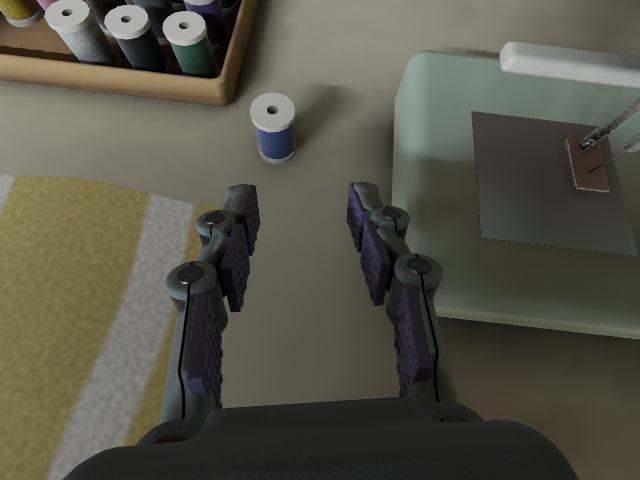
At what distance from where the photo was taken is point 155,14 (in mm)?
260

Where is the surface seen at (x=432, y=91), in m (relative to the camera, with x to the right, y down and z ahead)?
(0.076, -0.101, 0.208)

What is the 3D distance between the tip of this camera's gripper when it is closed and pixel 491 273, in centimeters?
10.7

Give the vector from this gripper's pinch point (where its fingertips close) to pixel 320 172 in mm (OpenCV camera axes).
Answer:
(8, -48, 112)

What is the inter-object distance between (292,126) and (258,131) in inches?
0.99

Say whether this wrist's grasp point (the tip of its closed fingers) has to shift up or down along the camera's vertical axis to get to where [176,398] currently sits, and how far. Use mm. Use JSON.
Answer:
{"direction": "down", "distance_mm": 44}

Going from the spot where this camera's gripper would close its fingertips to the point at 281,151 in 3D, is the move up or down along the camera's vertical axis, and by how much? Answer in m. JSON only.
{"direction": "up", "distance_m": 0.061}

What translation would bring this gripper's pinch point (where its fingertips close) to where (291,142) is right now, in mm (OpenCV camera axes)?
(-15, -68, 99)

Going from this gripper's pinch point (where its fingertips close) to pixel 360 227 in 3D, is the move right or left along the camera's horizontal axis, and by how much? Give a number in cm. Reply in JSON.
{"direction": "right", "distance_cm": 2.5}

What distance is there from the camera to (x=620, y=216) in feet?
0.596

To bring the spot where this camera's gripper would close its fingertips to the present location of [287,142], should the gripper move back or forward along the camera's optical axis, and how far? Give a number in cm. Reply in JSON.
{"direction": "forward", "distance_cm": 9.3}

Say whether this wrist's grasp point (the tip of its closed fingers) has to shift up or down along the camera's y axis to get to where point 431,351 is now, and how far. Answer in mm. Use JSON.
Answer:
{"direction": "down", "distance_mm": 35}

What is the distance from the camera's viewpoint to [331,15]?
314 mm

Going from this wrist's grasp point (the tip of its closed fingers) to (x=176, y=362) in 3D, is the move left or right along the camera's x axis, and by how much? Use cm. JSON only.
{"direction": "left", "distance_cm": 2.9}

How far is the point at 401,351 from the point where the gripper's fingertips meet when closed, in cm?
7.3

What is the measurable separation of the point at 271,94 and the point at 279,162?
51mm

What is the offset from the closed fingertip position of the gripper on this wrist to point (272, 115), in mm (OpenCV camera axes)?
(-26, -79, 75)

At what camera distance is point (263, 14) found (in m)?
0.310

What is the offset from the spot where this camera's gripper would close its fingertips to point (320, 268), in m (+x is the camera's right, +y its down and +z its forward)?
(0.008, 0.029, 0.085)

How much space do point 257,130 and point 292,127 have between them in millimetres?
26
